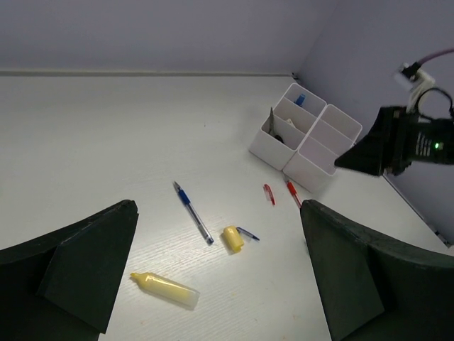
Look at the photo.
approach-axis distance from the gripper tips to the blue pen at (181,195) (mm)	207
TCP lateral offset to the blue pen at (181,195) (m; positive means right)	-0.079
